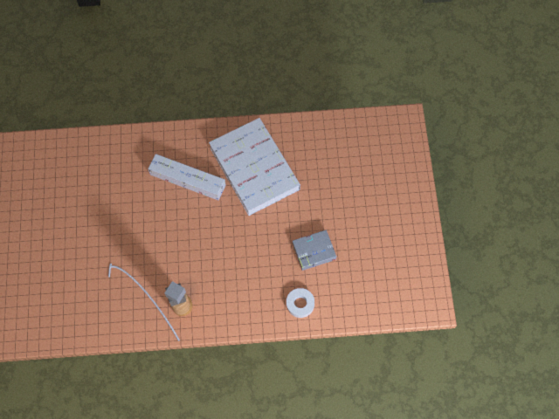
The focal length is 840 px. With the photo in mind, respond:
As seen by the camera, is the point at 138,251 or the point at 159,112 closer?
the point at 138,251

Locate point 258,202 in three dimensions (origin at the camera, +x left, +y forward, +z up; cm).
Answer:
(5.3, 210.4, 1.9)

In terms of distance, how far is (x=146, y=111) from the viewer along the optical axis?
3222 millimetres

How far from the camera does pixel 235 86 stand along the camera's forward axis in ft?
10.691

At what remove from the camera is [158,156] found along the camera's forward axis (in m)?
2.146

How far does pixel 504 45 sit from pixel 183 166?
172.0 cm

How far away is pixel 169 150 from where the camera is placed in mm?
2196

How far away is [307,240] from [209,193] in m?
0.276

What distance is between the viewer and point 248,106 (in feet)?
10.586

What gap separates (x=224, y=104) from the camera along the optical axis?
3230mm

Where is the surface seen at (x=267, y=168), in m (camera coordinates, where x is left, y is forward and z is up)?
(0.030, 2.138, 0.105)

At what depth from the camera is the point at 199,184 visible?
2.116m

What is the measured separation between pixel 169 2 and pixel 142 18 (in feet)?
0.431

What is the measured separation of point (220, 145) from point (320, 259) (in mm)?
397

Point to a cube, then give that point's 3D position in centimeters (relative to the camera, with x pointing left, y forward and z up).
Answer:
(175,292), at (23.3, 188.1, -18.6)

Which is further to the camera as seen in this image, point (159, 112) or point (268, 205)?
point (159, 112)

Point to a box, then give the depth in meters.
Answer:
[187, 176], 2.125 meters

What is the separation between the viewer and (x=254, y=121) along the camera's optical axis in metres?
2.188

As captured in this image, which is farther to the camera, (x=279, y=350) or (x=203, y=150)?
(x=279, y=350)
